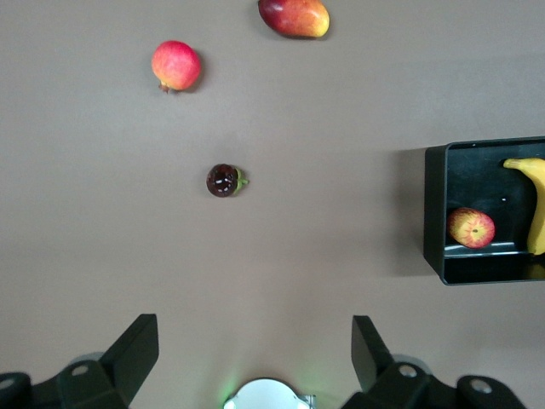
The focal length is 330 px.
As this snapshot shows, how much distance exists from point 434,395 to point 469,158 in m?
0.623

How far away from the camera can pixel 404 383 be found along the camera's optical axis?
9.8cm

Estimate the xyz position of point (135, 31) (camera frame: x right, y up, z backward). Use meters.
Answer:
(-0.255, 0.322, -0.597)

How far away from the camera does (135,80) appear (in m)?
0.614

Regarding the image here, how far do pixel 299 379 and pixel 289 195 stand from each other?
41.0cm

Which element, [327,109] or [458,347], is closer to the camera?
[327,109]

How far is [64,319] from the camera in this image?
28.28 inches

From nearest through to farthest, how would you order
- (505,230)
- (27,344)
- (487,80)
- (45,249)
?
(487,80) < (505,230) < (45,249) < (27,344)

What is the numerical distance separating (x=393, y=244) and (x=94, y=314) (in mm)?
653

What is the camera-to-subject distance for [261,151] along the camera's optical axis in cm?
62.9

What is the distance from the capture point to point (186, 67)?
548 mm

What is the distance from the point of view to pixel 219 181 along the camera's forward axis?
595 millimetres

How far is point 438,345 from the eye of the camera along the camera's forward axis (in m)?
0.692

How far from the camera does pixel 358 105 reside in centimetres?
60.5

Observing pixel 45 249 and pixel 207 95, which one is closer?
pixel 207 95

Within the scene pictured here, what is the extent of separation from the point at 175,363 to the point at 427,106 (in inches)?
29.08

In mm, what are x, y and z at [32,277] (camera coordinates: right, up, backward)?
(-520, -148, -701)

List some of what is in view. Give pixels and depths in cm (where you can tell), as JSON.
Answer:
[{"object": "apple", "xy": [470, 228], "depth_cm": 56.9}, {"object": "box", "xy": [434, 213], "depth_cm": 58.2}, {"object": "banana", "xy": [540, 181]}]
